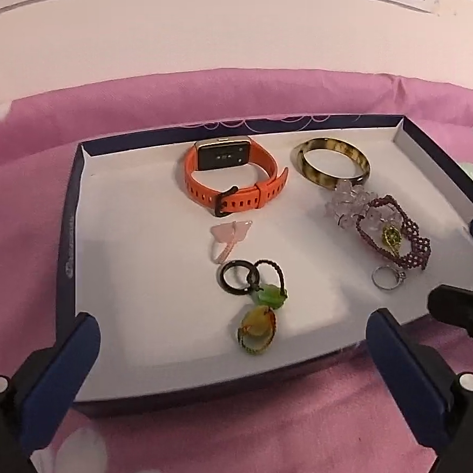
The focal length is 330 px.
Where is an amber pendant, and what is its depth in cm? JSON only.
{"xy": [257, 329], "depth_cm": 15.4}
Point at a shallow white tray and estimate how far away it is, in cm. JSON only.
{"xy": [146, 272], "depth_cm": 18.3}
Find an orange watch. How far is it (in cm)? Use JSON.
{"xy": [218, 153], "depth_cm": 24.1}
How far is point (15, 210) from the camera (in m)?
0.206
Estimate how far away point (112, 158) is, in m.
0.238
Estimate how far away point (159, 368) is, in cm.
14.5
